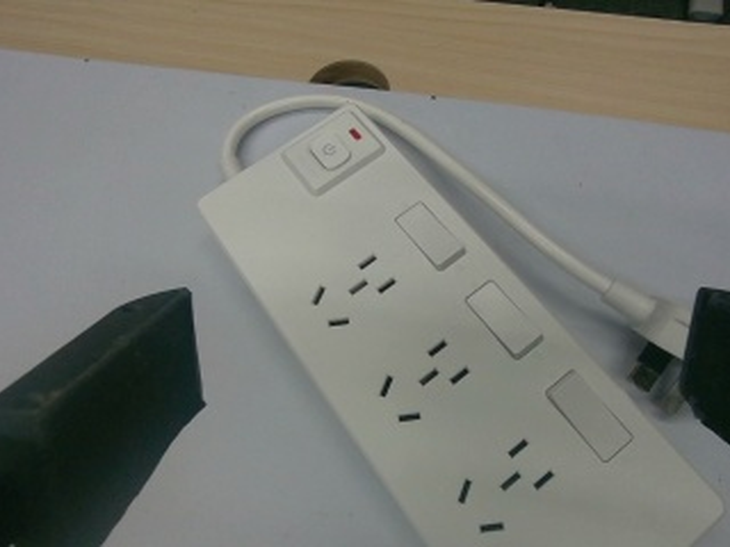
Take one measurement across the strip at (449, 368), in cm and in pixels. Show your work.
True size ~ 8.2 cm
Edges: (364, 447), (530, 295)
Apparent size = sqrt((530 - 364)**2 + (447 - 295)**2) = 225 px
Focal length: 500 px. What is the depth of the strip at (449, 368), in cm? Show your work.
Distance = focal length * true size / apparent size = 500 * 8.2 / 225 = 18.2 cm
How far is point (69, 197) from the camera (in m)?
0.246
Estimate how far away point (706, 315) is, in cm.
8.4
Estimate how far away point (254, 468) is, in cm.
19.4
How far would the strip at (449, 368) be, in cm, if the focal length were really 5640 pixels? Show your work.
Distance = focal length * true size / apparent size = 5640 * 8.2 / 225 = 205.5 cm
